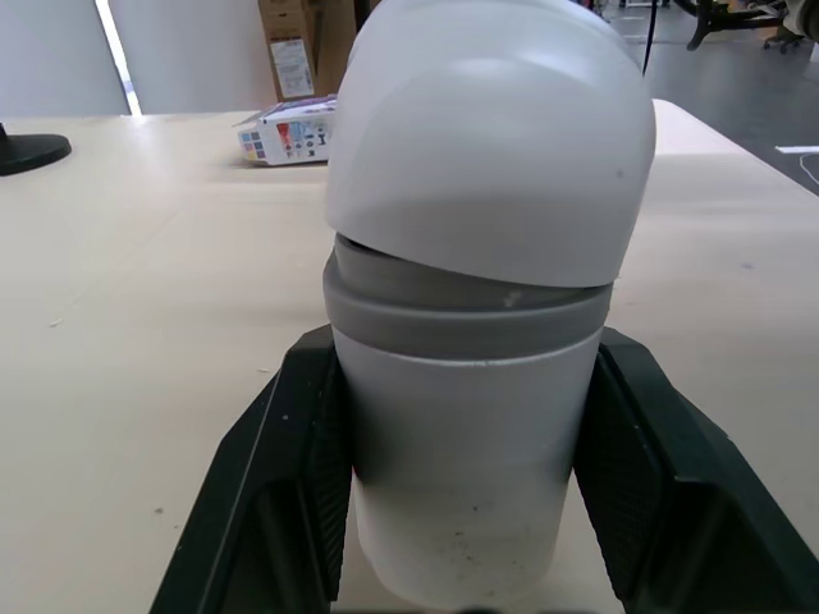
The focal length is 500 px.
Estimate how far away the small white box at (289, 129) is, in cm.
37.1
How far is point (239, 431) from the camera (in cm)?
6.6
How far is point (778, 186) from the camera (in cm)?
31.1
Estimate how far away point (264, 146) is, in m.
0.374
